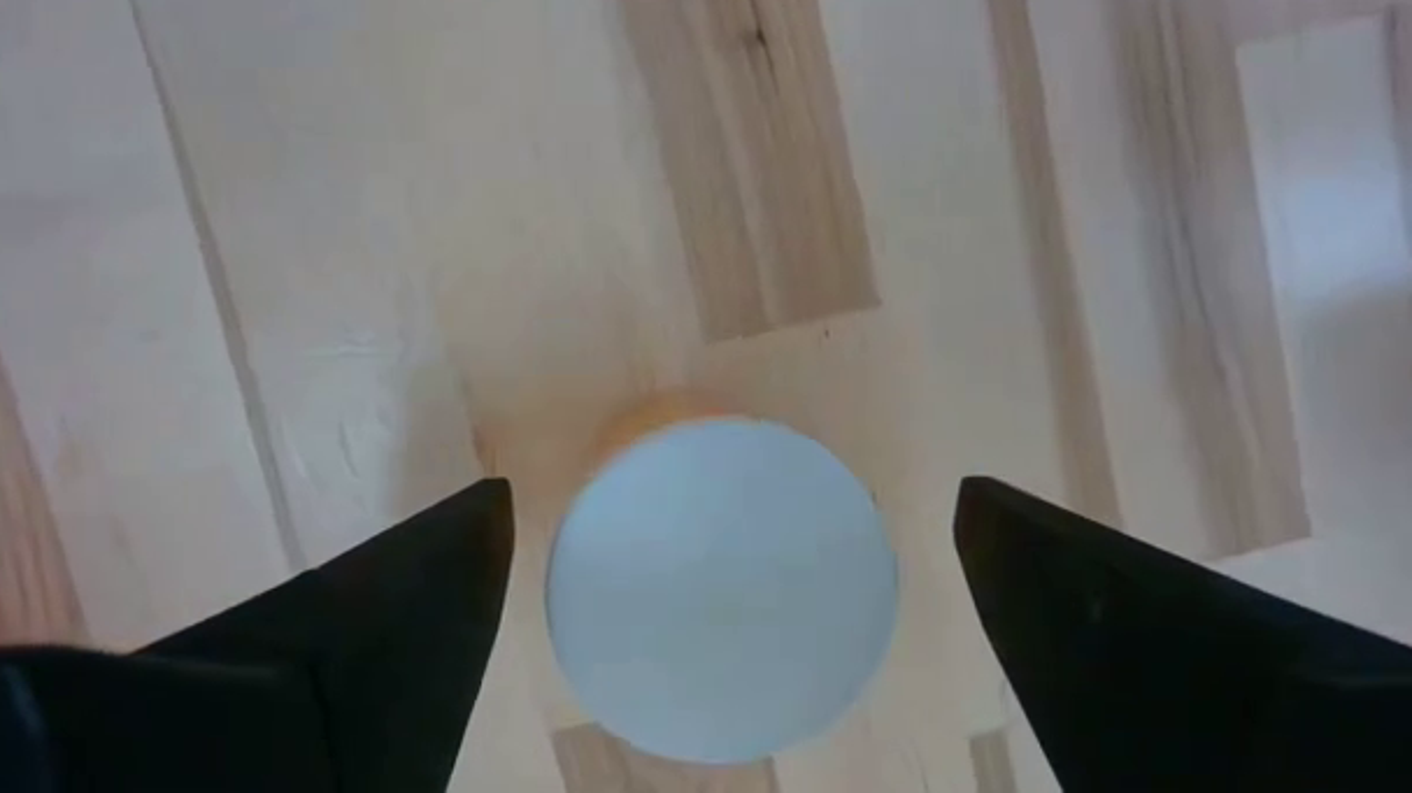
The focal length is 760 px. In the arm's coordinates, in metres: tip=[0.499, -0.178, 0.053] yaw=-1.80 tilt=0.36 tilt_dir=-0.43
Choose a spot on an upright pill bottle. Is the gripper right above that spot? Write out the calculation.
Upright pill bottle: at (722, 589)
Spot straight below the gripper: (742, 512)
Gap right in the picture ≈ -0.005 m
Gap up in the picture ≈ -0.007 m
Picture right, in the arm's axes = (cos(yaw), sin(yaw)) = (cos(-1.80), sin(-1.80)) = (-0.227, -0.974)
Picture up, in the arm's axes = (-sin(yaw), cos(yaw)) = (0.974, -0.227)
Move = gap right · picture right + gap up · picture up = -0.005 · (-0.227, -0.974) + (-0.007) · (0.974, -0.227) = (-0.006, 0.006) m
New position = tip + move = (0.499, -0.178) + (-0.006, 0.006) = (0.493, -0.172) m
Length of the move = √((-0.006)² + 0.006²) = 0.008 m
Lined up (within 0.02 m)? 0.008 < 0.02, so yes
